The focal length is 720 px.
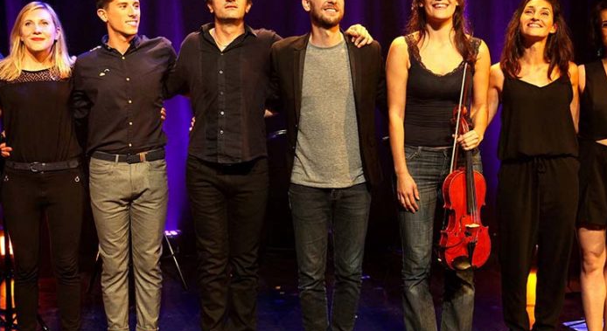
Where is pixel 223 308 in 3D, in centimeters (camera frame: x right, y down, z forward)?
(-37, 66, 333)

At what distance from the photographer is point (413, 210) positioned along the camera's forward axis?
10.1ft

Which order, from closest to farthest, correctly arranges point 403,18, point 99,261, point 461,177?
point 461,177 → point 99,261 → point 403,18

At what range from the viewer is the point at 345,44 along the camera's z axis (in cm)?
312

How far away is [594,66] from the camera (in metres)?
3.41

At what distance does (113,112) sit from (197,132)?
395 millimetres

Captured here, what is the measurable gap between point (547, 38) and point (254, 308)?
1.80 m

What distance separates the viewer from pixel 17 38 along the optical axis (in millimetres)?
3323

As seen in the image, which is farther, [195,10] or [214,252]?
[195,10]

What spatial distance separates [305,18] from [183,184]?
69.4 inches

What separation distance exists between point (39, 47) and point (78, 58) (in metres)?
0.18

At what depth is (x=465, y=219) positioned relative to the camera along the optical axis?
2927 mm

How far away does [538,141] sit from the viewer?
10.5 feet

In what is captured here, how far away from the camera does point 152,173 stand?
3301 millimetres

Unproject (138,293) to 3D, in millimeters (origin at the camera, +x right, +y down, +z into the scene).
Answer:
(-783, 610, 3421)

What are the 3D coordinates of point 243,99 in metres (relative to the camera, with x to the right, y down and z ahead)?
(-0.26, -0.29, 3.17)

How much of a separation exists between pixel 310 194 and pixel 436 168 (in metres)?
0.55

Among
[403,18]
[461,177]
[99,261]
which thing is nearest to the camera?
[461,177]

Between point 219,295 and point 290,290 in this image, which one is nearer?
point 219,295

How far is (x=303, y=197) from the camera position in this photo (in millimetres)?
3130

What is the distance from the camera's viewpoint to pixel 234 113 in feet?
10.4

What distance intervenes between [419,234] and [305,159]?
59 centimetres

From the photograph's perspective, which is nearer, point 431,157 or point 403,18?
point 431,157
